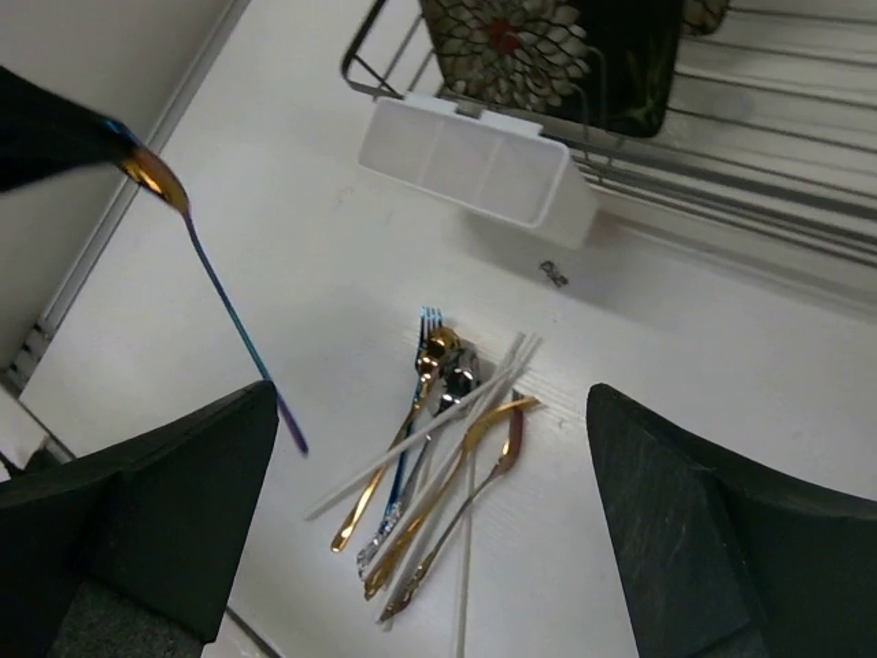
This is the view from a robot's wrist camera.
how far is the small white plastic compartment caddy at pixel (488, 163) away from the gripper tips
I estimate 227 mm.
